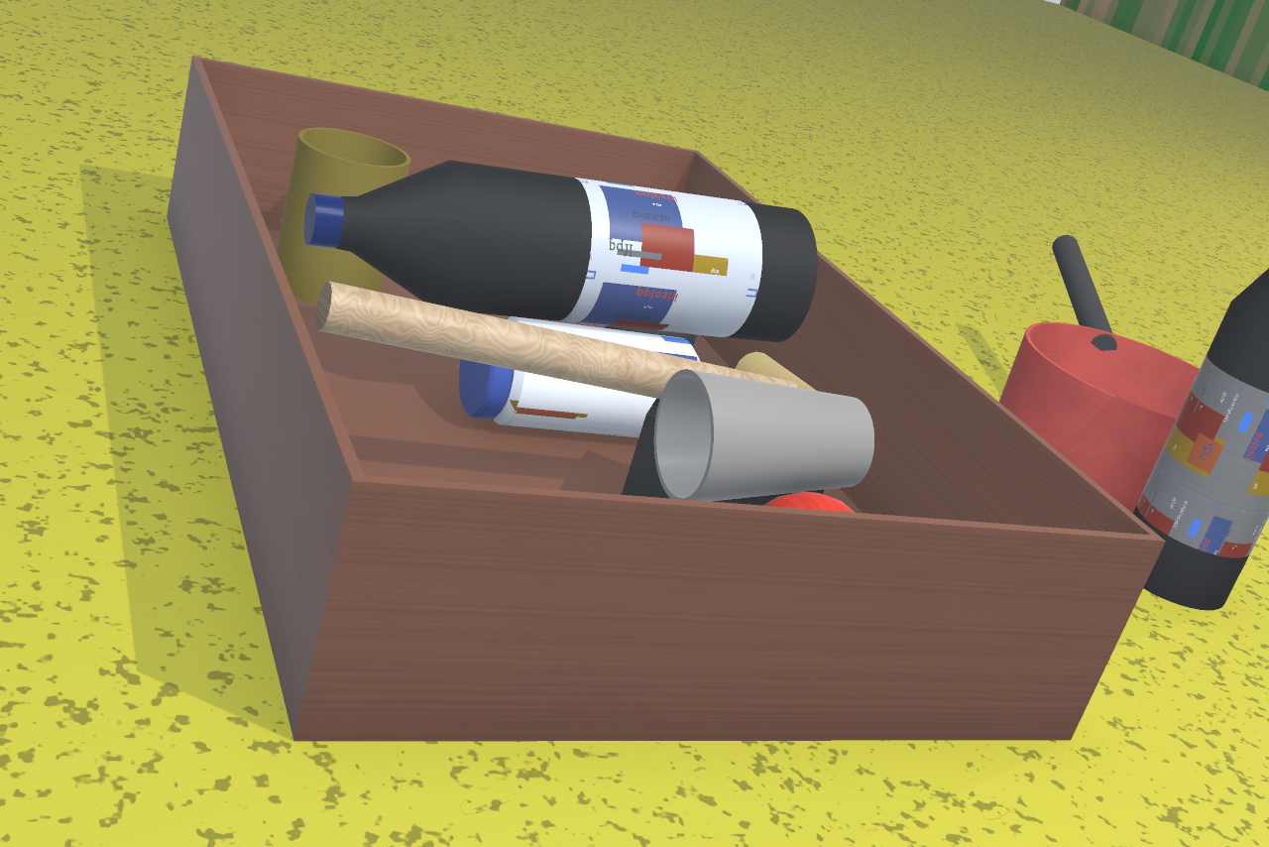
How much larger is the depth of the bottle at (580, 250) than that of the cup at (756, 438)?
A: 97 mm
B: 140 mm
C: 203 mm
B

In terms of distance from the camera, does the hammer at (518, 343) exceed the point at (1114, 299)?
A: Yes
B: No
B

Guess how far the point at (907, 343) is from the lens.
A: 919 mm
B: 537 mm
C: 1574 mm
D: 2696 mm
A

how far is the bottle at (580, 250) from the cup at (756, 438) in real life
A: 338 mm
B: 572 mm
C: 200 mm
C

The point at (453, 361) is it farther from camera than the point at (229, 316)?
A: Yes
B: No
A

